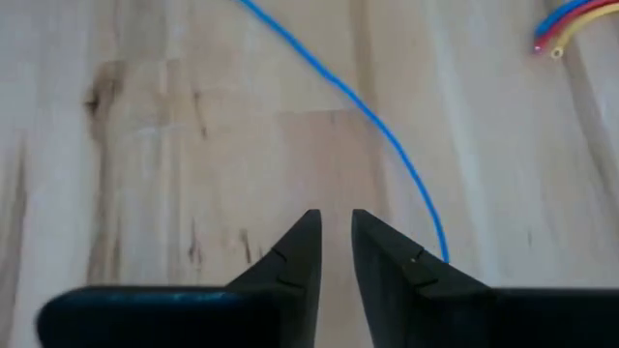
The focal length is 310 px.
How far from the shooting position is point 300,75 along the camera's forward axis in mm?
156

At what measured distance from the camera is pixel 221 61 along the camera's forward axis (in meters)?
0.154

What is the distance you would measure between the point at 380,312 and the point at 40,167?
0.486ft

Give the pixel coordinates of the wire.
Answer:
(388,135)

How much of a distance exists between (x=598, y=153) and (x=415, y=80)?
0.104m

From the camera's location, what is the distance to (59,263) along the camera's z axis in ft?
0.409

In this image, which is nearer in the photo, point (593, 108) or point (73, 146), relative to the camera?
point (73, 146)

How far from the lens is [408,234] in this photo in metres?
0.143

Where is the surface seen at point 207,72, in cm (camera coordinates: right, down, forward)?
(-4.9, -5.0, 15.1)

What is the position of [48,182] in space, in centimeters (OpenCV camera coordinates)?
(-11.0, 0.3, 13.2)

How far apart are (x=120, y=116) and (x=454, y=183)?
15.9cm

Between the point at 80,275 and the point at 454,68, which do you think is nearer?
the point at 80,275

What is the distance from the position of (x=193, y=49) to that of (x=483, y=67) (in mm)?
151

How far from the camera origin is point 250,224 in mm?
136

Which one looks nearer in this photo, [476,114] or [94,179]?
[94,179]

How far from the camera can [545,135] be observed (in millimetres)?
163

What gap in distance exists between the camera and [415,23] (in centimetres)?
17.1

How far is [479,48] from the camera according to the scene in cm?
17.1
